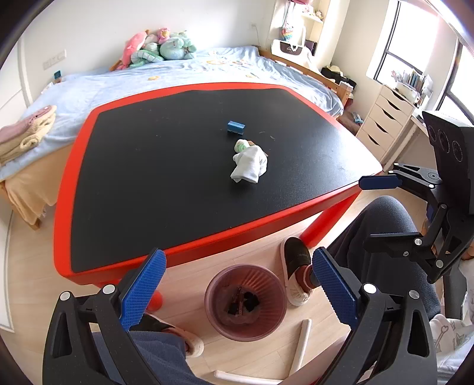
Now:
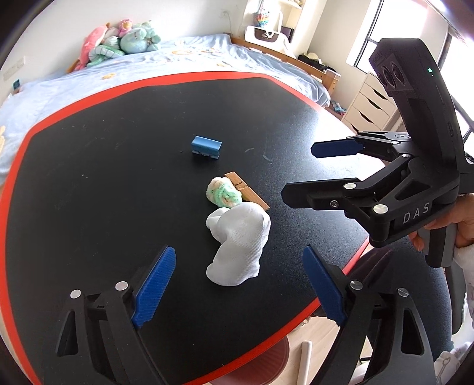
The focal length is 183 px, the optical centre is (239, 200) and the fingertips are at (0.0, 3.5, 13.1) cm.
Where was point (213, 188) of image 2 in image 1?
[238, 144]
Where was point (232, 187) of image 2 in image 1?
[249, 145]
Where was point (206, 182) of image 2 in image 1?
[234, 144]
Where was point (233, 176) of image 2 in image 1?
[250, 142]
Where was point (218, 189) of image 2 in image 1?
[241, 145]
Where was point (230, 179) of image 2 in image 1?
[248, 142]
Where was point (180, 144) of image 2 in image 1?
[219, 125]
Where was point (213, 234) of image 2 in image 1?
[236, 162]
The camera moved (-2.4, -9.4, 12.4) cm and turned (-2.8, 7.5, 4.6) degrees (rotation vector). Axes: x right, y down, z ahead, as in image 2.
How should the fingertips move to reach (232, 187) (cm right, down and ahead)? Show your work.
In image 1: (249, 145)
Lens distortion: small
Corrected for the turn = (249, 145) rotated by (2.8, -7.5, -4.6) degrees = (220, 135)
Parallax in y = 135 - 187 = -52 px
Pixels from centre = 135 - 200 = -65 px
Depth = (focal length * move down - pixels from centre * move ahead) / parallax = (183 * (-9.4) - (-65) * 12.4) / (-52) = (-1720.2 - (-806)) / (-52) = -914.2 / (-52) = 17.6 cm
Right of the camera = (x - centre x) * depth / focal length = (232 - 239) * 17.6 / 183 = -0.7 cm
Down from the camera = (y - centre y) * depth / focal length = (187 - 200) * 17.6 / 183 = -1.3 cm
From the fingertips = (right, down, depth) - fingertips = (-0.7, -1.3, 17.6) - (0.0, 3.5, 13.1) = (-0.7, -4.8, 4.5) cm
Would closing now pinch that exact spot? no
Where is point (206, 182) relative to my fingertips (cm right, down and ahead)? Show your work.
In image 1: (234, 144)
Lens distortion: small
Corrected for the turn = (234, 144) rotated by (2.8, -7.5, -4.6) degrees = (205, 135)
Parallax in y = 135 - 182 = -47 px
Pixels from centre = 135 - 200 = -65 px
Depth = (focal length * move down - pixels from centre * move ahead) / parallax = (183 * (-9.4) - (-65) * 12.4) / (-47) = (-1720.2 - (-806)) / (-47) = -914.2 / (-47) = 19.5 cm
Right of the camera = (x - centre x) * depth / focal length = (206 - 239) * 19.5 / 183 = -3.5 cm
Down from the camera = (y - centre y) * depth / focal length = (182 - 200) * 19.5 / 183 = -1.9 cm
From the fingertips = (right, down, depth) - fingertips = (-3.5, -1.9, 19.5) - (0.0, 3.5, 13.1) = (-3.5, -5.4, 6.4) cm
Would closing now pinch that exact spot? no
